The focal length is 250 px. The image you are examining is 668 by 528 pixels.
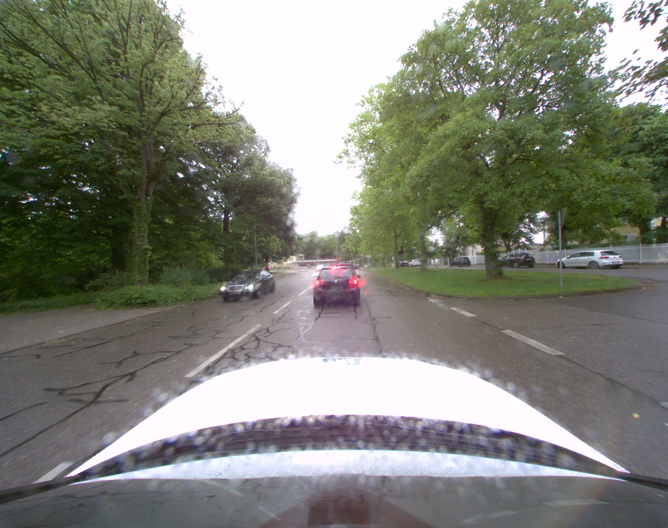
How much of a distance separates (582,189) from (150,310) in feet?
56.3

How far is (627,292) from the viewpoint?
8599mm

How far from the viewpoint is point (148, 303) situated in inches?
429

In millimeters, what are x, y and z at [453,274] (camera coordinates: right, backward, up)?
(8722, -19013, -926)

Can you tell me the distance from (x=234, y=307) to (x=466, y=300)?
351 inches

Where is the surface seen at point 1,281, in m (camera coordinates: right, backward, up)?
(-18.46, -13.67, -1.00)

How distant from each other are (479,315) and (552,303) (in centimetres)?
287

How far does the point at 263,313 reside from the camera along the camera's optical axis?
7.81 metres

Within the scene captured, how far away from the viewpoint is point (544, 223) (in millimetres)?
31610

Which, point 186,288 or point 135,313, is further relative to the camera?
point 186,288

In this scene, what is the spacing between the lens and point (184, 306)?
10.9m

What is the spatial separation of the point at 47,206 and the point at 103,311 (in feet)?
28.6

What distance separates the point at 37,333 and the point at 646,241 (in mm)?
37187

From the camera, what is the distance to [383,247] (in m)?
46.6

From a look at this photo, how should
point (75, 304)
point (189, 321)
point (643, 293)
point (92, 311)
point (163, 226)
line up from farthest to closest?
point (163, 226), point (75, 304), point (92, 311), point (643, 293), point (189, 321)

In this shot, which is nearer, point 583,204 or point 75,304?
point 583,204

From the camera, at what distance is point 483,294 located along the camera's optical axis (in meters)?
10.1

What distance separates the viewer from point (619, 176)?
8.28 meters

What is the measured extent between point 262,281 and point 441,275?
44.8 feet

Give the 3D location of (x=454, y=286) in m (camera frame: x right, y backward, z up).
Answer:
(6.01, -12.92, -1.23)

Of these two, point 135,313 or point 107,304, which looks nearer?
point 135,313

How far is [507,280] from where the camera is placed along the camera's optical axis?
40.6ft

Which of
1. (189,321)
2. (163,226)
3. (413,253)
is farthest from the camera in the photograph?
(413,253)
